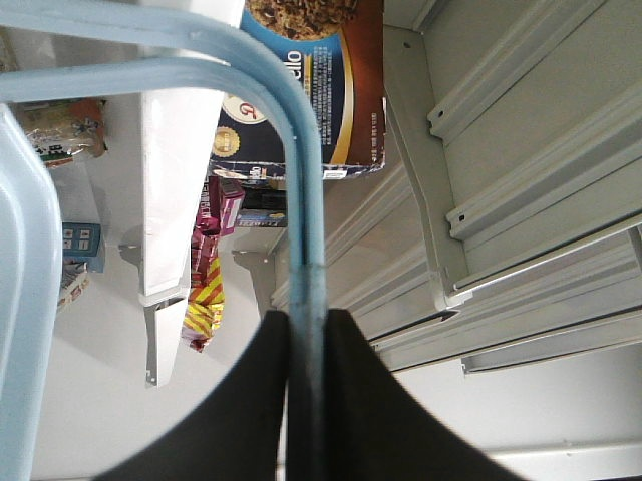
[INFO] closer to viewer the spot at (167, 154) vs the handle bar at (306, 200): the handle bar at (306, 200)
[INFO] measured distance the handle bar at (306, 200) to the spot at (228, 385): 0.042m
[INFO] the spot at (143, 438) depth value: 1.283m
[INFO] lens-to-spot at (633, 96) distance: 0.309m
